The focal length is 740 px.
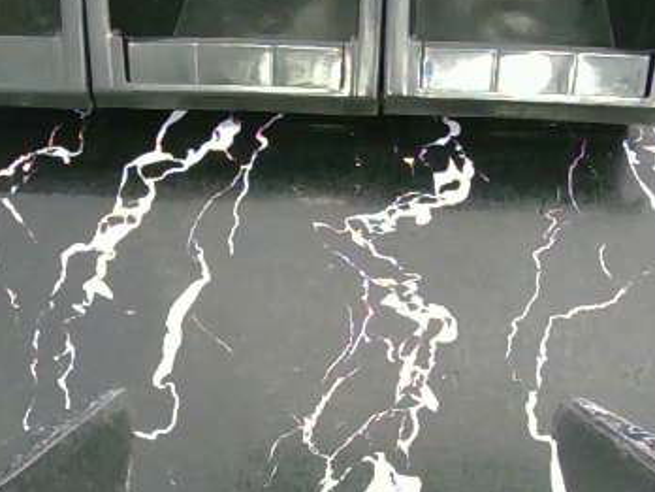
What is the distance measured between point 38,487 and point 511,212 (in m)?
0.23

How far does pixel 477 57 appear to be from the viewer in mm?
298

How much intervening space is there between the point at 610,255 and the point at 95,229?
21.0 cm

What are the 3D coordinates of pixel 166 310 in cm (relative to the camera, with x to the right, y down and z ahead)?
(-6.2, 2.5, 28.4)

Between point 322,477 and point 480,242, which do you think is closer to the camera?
point 322,477

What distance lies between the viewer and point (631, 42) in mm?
335

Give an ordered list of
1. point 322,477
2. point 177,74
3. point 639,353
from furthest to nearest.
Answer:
point 177,74
point 639,353
point 322,477

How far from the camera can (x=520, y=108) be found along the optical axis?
11.84 inches

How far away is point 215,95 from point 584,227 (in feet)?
0.53

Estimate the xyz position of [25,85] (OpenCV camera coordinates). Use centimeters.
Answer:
(-12.7, -6.7, 32.2)

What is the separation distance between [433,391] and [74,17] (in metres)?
0.21

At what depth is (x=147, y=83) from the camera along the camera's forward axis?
317 millimetres

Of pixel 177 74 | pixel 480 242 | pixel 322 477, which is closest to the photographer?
pixel 322 477

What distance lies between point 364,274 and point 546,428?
3.59 inches

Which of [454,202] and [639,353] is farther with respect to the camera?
[454,202]

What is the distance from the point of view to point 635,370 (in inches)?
9.94

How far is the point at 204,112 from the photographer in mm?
354

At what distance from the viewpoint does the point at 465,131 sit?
0.34m

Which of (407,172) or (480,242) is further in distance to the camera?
(407,172)

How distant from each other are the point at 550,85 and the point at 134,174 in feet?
0.59

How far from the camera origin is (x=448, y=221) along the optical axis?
30.2 centimetres

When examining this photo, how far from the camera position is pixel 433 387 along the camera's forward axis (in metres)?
0.25

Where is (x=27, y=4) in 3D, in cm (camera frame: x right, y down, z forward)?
(-16.1, -12.8, 41.4)
